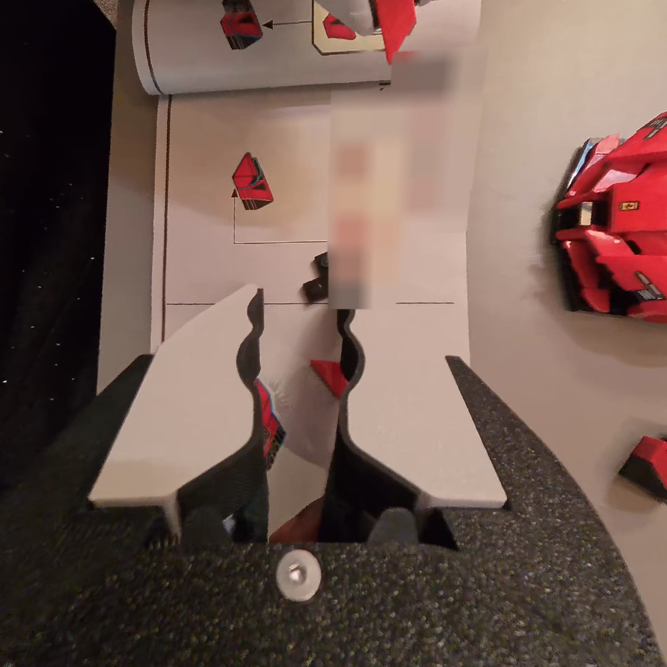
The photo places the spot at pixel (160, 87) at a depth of 14.2 centimetres.
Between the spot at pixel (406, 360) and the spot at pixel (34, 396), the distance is 16.3 centimetres.
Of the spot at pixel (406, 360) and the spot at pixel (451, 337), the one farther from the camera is the spot at pixel (451, 337).
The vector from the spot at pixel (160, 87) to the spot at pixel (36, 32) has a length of 6.8 centimetres.
